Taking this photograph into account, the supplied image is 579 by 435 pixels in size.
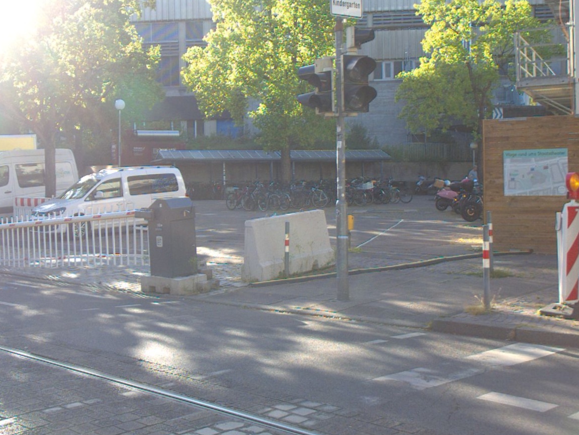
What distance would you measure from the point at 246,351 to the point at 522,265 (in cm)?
717

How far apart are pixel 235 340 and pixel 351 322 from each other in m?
1.78

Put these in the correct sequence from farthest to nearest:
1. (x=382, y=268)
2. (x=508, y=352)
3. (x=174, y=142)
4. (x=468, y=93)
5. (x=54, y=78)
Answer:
(x=174, y=142), (x=468, y=93), (x=54, y=78), (x=382, y=268), (x=508, y=352)

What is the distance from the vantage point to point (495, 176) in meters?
16.2

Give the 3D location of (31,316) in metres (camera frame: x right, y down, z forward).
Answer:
(-3.27, 1.20, 10.10)

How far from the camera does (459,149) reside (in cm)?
5798

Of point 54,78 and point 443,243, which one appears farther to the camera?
point 54,78

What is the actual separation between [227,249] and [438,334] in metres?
9.61

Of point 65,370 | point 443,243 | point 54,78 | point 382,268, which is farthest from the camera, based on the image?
point 54,78

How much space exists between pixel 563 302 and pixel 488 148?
24.2 feet

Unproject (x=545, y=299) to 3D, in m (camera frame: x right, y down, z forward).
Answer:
(3.13, 0.96, 10.19)

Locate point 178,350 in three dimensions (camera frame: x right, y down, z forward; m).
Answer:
(-1.09, 1.24, 7.94)

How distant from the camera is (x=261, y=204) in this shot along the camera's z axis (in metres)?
32.6

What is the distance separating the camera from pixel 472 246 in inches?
657

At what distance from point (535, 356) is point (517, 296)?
304cm

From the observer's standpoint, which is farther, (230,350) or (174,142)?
(174,142)

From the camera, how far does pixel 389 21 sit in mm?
62986

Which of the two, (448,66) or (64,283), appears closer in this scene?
(64,283)

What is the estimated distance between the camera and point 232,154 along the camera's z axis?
158 feet

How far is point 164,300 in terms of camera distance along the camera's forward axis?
11934 mm

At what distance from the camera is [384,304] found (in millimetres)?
10685

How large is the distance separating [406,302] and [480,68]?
3559cm

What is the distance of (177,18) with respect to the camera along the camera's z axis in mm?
63692
